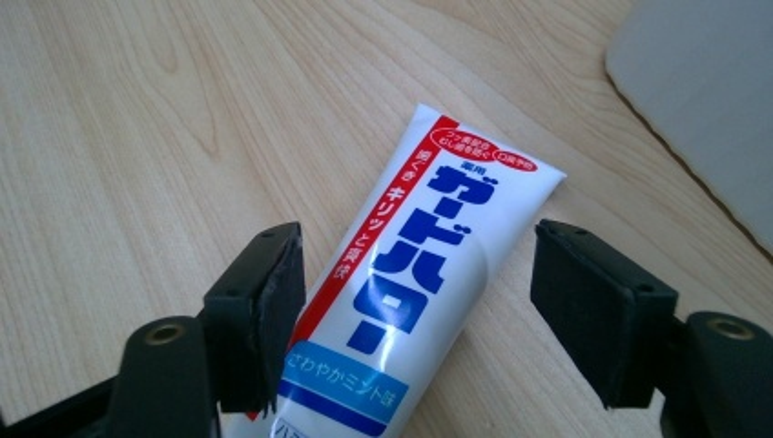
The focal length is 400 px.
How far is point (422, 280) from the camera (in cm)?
11.1
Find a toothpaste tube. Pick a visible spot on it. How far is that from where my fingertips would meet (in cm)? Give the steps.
Where the fingertips would meet: at (417, 242), depth ≈ 11.2 cm
Toothpaste tube: at (462, 188), depth ≈ 13.1 cm
Ahead = object depth − fingertip depth = 13.1 − 11.2 = 1.9 cm
Right of the fingertips ≈ 1.6 cm
Down from the fingertips ≈ -1.6 cm
Straight-line distance = √(ahead² + right² + down²) = √(1.9² + 1.6² + (-1.6)²) = 3.0 cm
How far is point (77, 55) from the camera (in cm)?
17.6
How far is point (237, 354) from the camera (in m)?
0.07
